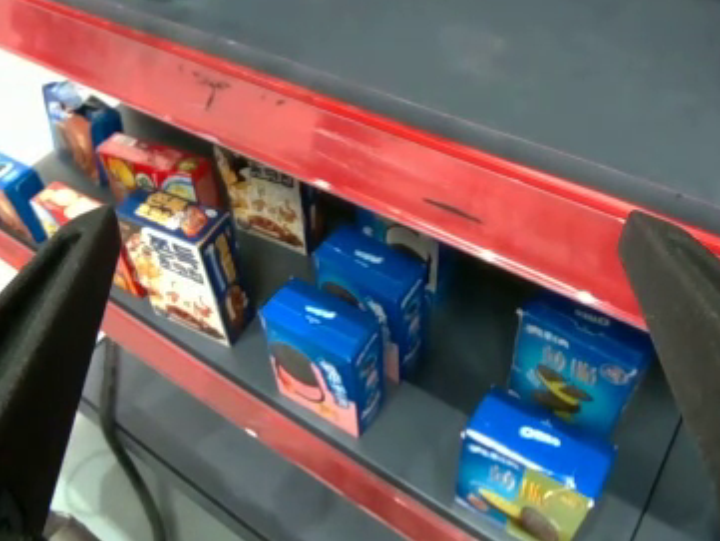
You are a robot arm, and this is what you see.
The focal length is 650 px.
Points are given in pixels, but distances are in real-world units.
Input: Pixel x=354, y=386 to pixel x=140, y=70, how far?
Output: 31.1 centimeters.
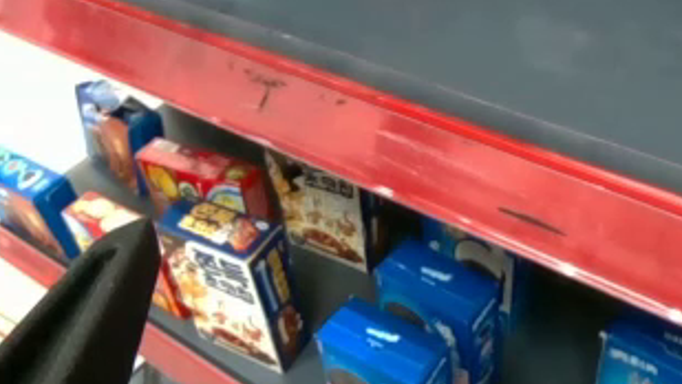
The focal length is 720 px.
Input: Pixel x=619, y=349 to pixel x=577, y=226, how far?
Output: 28.8 centimeters.
